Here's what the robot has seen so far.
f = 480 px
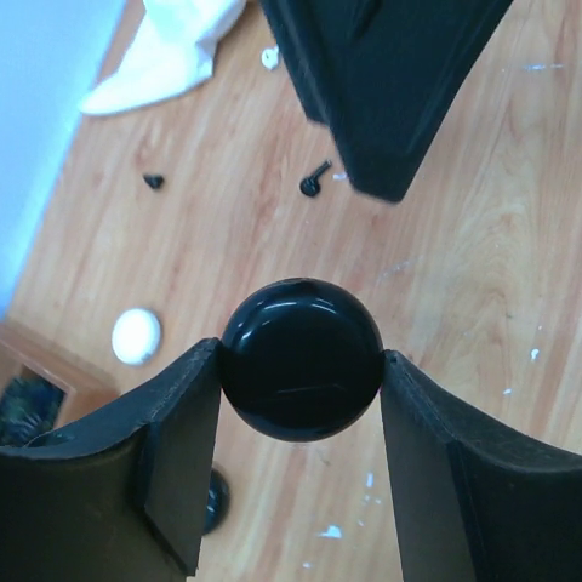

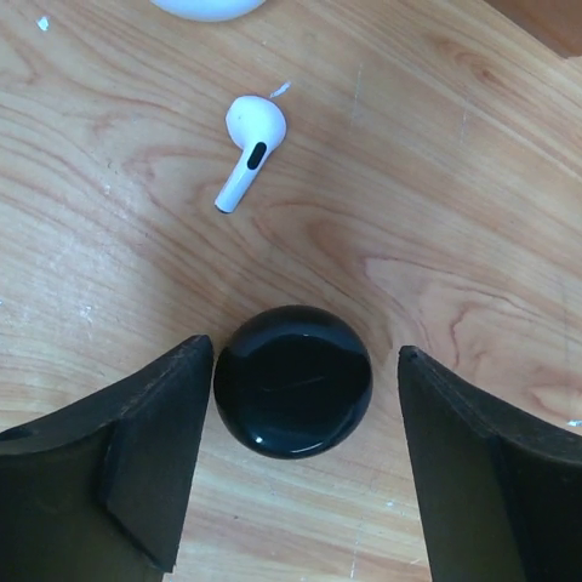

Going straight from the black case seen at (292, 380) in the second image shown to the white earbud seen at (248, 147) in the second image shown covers 2.6 inches.
